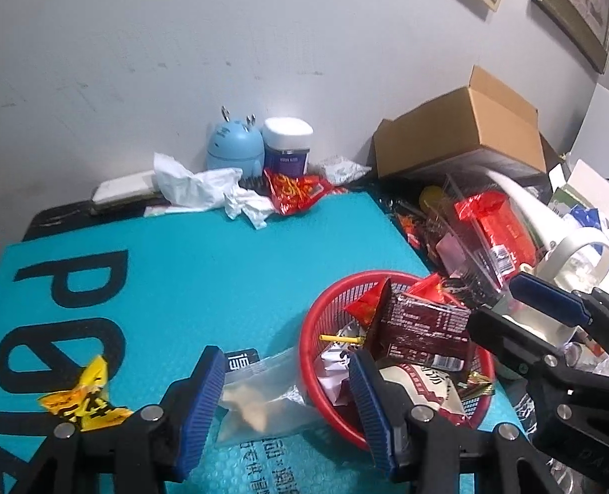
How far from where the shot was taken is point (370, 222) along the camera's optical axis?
1.437 ft

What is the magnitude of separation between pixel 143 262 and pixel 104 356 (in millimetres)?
124

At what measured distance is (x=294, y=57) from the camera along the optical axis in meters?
0.396

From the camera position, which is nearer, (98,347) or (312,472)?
(312,472)

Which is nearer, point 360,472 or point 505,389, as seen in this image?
point 360,472

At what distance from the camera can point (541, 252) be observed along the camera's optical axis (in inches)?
13.72

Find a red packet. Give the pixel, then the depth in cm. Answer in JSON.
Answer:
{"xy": [298, 190], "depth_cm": 42.1}

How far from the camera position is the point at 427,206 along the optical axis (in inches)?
18.86

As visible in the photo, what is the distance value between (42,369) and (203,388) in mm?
261

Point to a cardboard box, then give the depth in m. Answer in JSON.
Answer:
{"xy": [465, 133], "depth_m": 0.346}

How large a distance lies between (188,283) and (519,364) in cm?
30.5

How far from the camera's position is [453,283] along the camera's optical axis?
0.395 metres

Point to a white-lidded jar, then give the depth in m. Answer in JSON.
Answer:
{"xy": [288, 145], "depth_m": 0.429}

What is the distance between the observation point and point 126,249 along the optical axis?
332mm

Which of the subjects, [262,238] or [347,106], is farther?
[347,106]

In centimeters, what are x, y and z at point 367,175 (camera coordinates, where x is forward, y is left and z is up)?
(57.1, -12.2, 13.8)

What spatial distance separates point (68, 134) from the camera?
0.337 m

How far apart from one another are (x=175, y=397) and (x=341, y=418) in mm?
144

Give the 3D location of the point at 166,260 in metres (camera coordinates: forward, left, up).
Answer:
(0.331, 0.160, -0.013)

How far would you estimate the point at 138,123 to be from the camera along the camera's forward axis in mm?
380

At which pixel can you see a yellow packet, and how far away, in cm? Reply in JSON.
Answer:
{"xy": [83, 395], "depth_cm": 16.5}

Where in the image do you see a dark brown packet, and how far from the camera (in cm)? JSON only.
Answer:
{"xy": [423, 333], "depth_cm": 20.2}

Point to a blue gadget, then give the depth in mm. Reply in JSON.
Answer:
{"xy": [233, 145], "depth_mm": 394}
